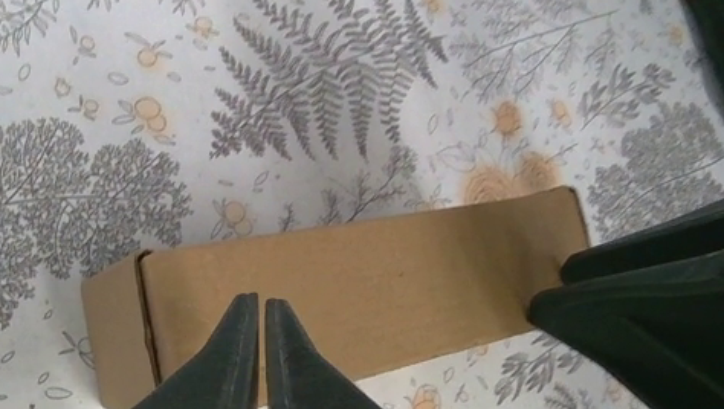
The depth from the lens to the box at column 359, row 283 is 21.4 centimeters.
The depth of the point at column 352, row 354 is 20.6 centimeters.
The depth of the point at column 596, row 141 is 43.4 centimeters.
